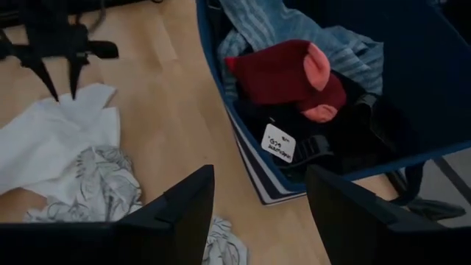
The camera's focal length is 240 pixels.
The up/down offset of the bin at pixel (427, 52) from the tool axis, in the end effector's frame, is 5 cm up.
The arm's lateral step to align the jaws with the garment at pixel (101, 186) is 23 cm to the left.
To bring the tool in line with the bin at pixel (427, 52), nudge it right.
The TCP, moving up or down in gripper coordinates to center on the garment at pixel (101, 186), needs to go 16 cm down.
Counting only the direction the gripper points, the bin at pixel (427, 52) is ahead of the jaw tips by 24 cm.
